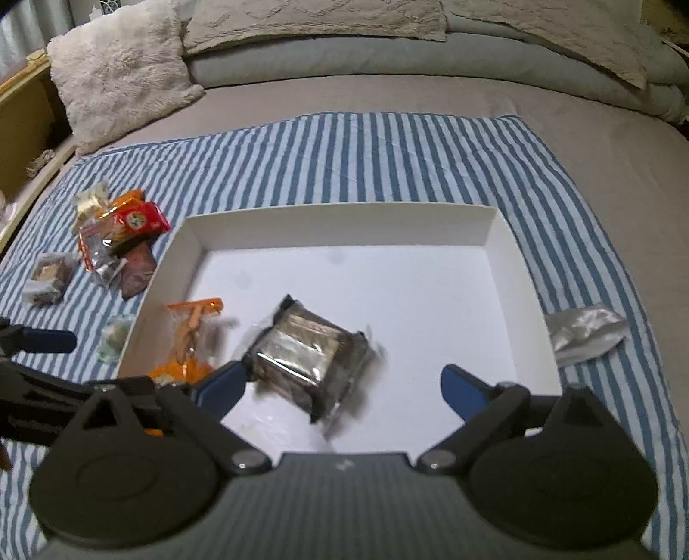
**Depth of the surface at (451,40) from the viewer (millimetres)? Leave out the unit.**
609

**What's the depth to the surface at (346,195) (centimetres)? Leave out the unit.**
37.3

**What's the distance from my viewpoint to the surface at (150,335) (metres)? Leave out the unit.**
0.240

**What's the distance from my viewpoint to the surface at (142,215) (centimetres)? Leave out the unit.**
35.2

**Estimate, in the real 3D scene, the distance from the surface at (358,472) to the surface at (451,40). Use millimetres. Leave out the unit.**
935

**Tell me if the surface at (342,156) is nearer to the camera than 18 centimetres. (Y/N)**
N

